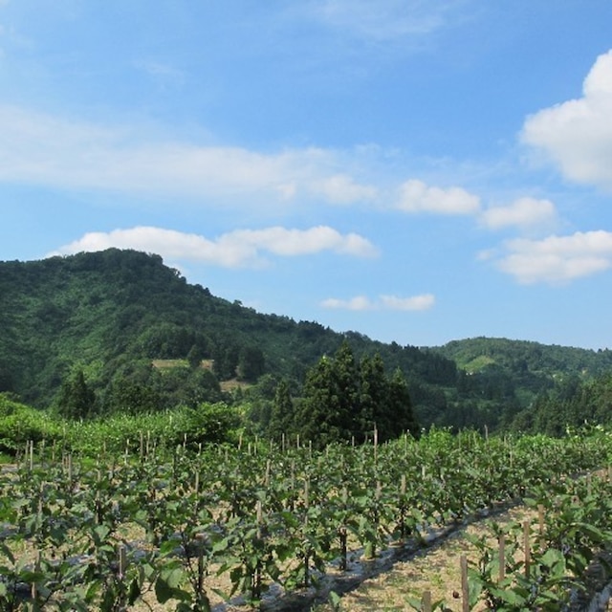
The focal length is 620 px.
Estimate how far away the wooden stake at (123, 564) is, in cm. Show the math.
Edges: (122, 545), (122, 578)
Actual size ≈ 25.2 cm
Size in pixels = 578 - 545 = 33 px
Depth = focal length × actual size / size in pixels = 620 × 25.2 / 33 = 473.5 cm
